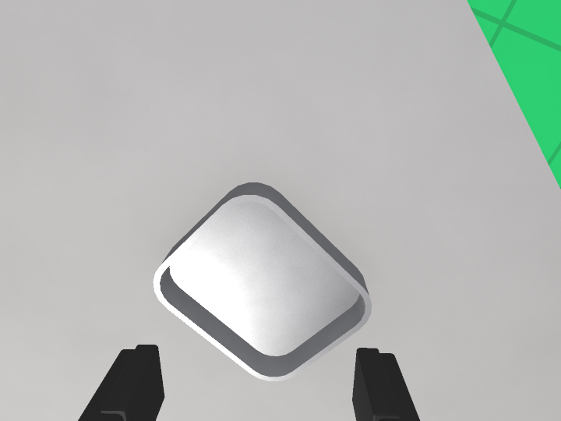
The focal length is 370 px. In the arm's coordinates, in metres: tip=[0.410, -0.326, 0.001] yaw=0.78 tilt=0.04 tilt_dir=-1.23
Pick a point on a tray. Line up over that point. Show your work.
Tray: at (263, 284)
Where the gripper would land: (268, 284)
Error right in the picture: about -0.002 m
Error up in the picture: about -0.001 m
Picture right, in the arm's axes = (cos(yaw), sin(yaw)) = (cos(0.78), sin(0.78)) = (0.711, 0.703)
Picture up, in the arm's axes = (-sin(yaw), cos(yaw)) = (-0.703, 0.711)
Move = error right * picture right + error up * picture up = -0.002 * (0.711, 0.703) + (-0.001) * (-0.703, 0.711) = (-0.001, -0.002) m
New position = tip + move = (0.410, -0.326) + (-0.001, -0.002) = (0.409, -0.328) m
Distance to move = sqrt((-0.001)^2 + (-0.002)^2) = 0.002 m
Lined up already (within 0.02 m)? 0.002 < 0.02, so yes
